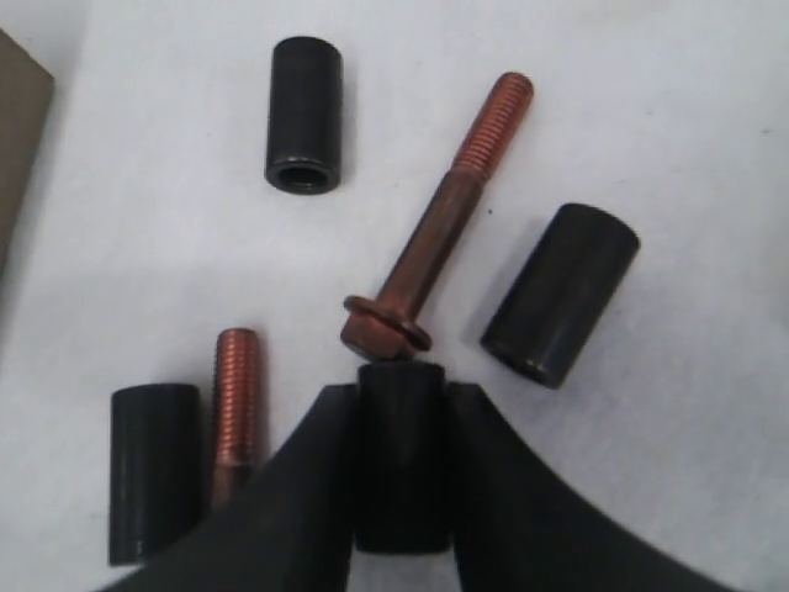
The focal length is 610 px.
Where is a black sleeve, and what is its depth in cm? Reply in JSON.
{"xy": [401, 475], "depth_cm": 10.5}
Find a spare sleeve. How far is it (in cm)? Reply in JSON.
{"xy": [560, 292], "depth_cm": 11.3}
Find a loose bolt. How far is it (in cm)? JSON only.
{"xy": [433, 236], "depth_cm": 12.4}
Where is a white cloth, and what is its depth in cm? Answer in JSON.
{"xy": [690, 148], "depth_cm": 13.0}
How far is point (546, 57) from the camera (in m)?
0.142
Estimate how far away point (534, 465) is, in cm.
8.6
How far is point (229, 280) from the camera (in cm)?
14.2
